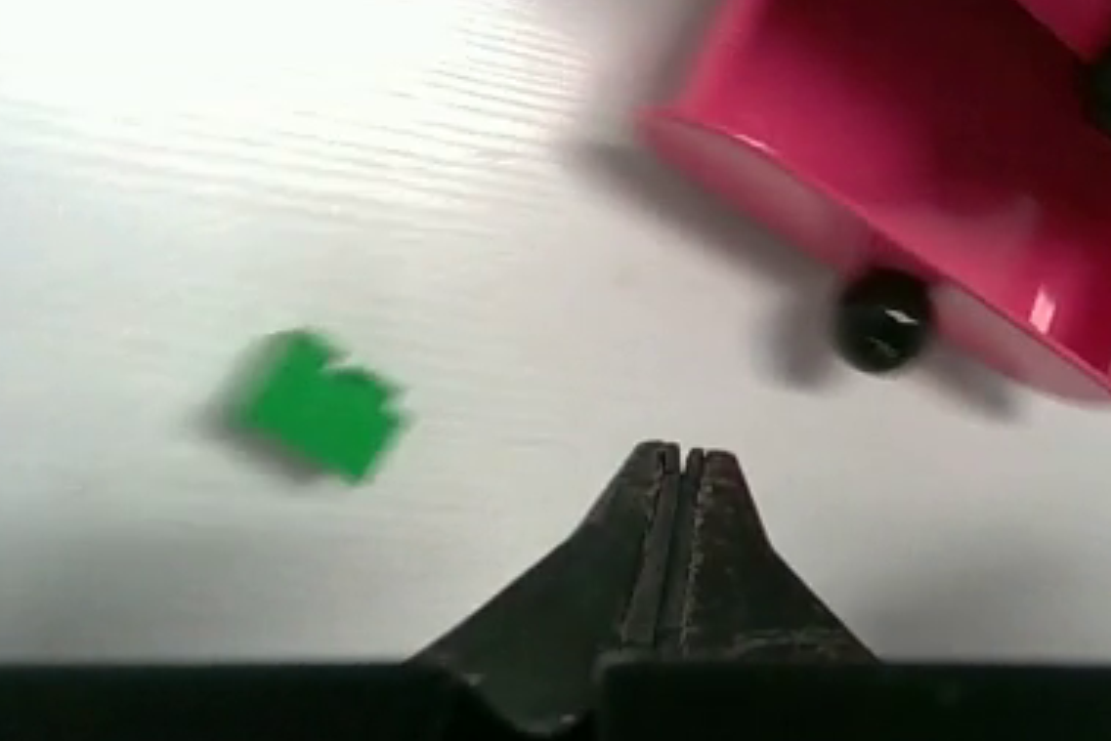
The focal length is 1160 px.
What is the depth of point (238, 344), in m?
0.268
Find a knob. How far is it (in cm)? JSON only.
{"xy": [883, 311], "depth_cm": 31.2}
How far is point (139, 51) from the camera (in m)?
0.253
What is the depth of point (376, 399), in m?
0.255
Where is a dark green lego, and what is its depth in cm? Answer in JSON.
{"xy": [303, 405], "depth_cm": 24.7}
